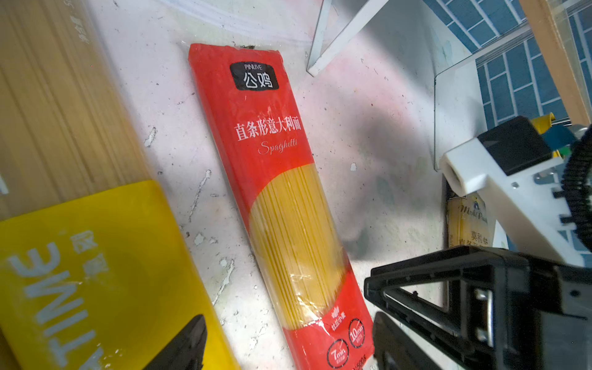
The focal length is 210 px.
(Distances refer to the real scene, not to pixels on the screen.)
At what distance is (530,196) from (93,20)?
11.66 inches

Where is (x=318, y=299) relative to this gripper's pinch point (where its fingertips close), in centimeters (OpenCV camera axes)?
(2.3, 1.6, 6.0)

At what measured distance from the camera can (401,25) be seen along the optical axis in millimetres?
388

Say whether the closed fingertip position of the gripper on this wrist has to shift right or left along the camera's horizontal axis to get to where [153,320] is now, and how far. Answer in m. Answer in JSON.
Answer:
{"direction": "left", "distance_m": 0.077}

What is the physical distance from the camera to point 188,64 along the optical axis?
17.6 centimetres

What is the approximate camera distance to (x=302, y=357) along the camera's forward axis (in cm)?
15.4

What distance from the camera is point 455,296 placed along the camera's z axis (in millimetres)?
128

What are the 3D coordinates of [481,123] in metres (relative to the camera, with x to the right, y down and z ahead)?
(0.511, -0.196, 0.549)

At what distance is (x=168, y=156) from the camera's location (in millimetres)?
158

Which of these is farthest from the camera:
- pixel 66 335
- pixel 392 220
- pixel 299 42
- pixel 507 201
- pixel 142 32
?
pixel 392 220

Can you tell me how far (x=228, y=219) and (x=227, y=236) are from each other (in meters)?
0.01

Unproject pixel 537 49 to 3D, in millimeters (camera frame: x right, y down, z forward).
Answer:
(652, -376, 549)

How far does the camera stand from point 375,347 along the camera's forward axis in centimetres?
9.0

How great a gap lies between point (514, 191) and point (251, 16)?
25.9 cm

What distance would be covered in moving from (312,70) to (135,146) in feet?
0.65

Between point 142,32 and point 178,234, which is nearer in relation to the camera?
point 178,234

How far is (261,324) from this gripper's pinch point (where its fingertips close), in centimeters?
9.4

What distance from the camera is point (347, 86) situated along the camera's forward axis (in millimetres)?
280

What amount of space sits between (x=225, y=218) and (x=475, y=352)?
0.18 metres

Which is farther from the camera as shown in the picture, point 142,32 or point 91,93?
point 142,32

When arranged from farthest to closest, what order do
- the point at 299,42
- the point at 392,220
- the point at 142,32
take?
the point at 392,220, the point at 299,42, the point at 142,32

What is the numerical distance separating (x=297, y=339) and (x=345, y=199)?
147mm

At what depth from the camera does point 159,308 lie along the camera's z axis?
0.12m

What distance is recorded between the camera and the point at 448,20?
52.5 cm

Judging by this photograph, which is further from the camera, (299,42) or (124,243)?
(299,42)

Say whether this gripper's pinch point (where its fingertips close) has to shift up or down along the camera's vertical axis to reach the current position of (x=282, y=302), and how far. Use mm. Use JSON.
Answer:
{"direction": "down", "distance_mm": 19}

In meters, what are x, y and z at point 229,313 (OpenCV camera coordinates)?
(-0.046, 0.081, 0.163)
